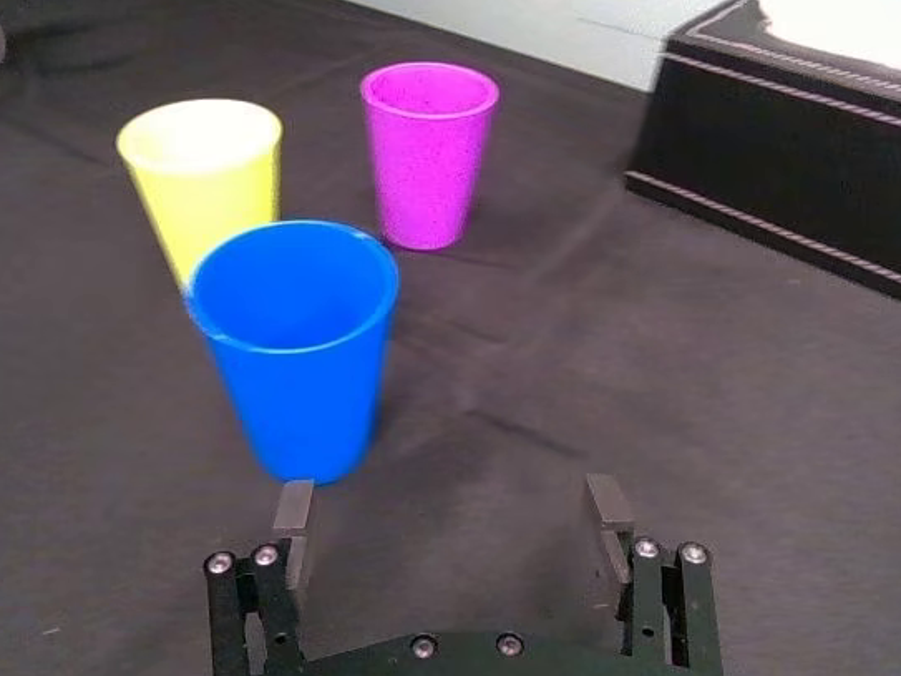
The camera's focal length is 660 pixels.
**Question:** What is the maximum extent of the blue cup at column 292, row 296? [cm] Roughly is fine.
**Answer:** The true length of the blue cup at column 292, row 296, not its pixel size, is 9 cm.

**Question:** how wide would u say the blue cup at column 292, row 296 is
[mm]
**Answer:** The real-world width of the blue cup at column 292, row 296 is close to 57 mm.

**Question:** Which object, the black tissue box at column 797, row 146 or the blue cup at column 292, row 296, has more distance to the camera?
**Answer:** Between the blue cup at column 292, row 296 and the black tissue box at column 797, row 146, the one that lies farther from the camera is the black tissue box.

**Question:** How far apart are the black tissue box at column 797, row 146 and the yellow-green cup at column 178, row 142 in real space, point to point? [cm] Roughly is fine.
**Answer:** The distance of the black tissue box at column 797, row 146 from the yellow-green cup at column 178, row 142 is about 30 cm.

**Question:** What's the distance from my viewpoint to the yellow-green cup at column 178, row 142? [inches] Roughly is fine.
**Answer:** The yellow-green cup at column 178, row 142 has a depth from the camera of 12 in.

